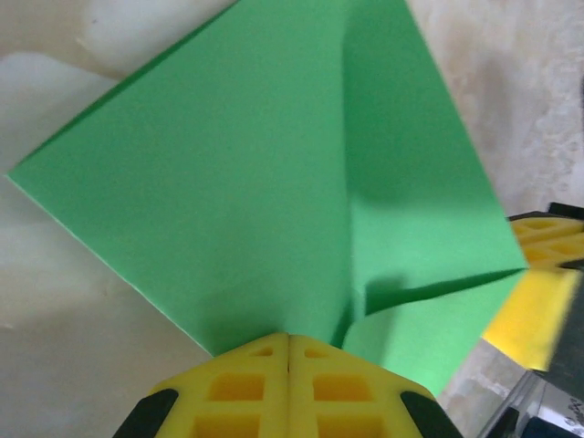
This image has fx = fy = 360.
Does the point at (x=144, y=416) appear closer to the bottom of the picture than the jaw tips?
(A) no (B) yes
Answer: B
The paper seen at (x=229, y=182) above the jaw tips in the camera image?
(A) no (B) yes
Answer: B
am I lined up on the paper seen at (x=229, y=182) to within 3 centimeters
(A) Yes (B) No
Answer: B
